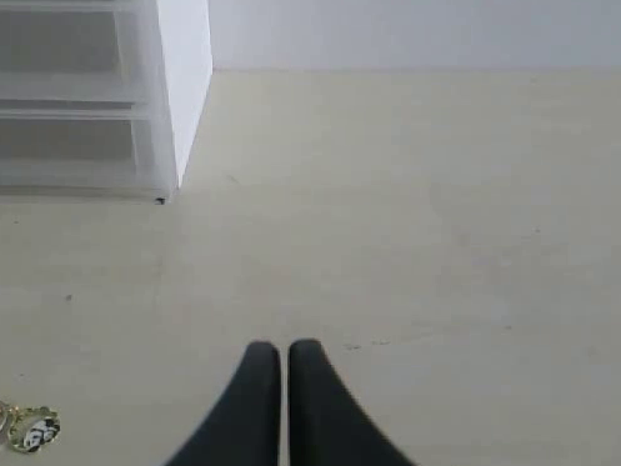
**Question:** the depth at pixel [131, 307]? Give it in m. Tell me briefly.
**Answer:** Pixel [131, 307] is at a depth of 0.37 m.

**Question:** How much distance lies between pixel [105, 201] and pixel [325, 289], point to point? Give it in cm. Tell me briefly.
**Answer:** The vector from pixel [105, 201] to pixel [325, 289] has a length of 19 cm.

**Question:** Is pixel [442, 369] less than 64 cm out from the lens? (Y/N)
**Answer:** Y

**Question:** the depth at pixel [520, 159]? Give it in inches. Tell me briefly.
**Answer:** The range from the camera to pixel [520, 159] is 21 in.

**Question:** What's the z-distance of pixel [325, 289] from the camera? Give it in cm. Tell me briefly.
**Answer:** From the viewpoint of this photo, pixel [325, 289] is 39 cm away.

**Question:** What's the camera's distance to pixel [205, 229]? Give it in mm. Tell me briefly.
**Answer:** Looking through the camera, pixel [205, 229] is about 435 mm away.

